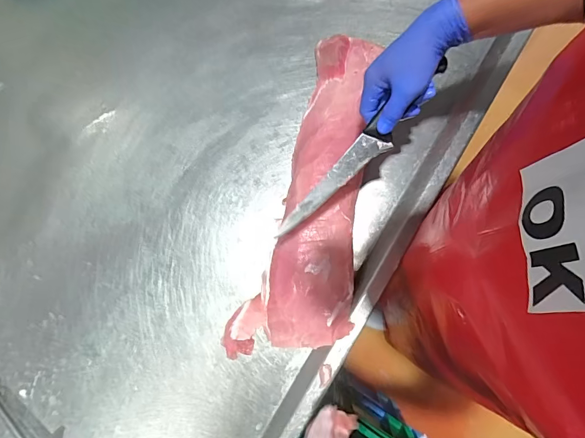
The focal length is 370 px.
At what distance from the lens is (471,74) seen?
2.118ft

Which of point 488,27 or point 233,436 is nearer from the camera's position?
point 488,27

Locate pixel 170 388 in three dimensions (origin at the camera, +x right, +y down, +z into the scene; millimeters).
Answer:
(-196, 275, 621)

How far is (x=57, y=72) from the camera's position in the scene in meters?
0.733

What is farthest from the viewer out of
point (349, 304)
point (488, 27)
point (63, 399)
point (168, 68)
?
point (168, 68)

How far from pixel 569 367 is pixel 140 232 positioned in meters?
0.635

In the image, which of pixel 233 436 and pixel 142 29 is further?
pixel 142 29

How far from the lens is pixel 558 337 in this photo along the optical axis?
19.9cm

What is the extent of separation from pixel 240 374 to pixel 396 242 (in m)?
0.331

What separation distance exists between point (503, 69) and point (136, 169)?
26.67 inches

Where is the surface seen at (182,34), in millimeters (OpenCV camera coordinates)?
(-211, -357, 715)

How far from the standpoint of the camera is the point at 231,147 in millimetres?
682

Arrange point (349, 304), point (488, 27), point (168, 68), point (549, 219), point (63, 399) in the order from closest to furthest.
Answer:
1. point (549, 219)
2. point (488, 27)
3. point (349, 304)
4. point (63, 399)
5. point (168, 68)

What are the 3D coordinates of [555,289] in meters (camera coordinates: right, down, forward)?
(0.153, 0.041, 0.206)

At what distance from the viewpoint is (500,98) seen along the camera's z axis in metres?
0.588

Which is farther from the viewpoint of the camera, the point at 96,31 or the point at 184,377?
the point at 96,31

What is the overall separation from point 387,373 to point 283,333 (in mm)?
936

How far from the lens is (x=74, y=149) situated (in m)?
0.707

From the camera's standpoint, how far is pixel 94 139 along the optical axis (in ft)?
2.307

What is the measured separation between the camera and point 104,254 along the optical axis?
2.195ft

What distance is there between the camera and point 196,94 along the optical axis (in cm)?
69.9

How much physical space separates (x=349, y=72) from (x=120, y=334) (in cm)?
59.5

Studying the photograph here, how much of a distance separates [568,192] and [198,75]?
2.146 feet
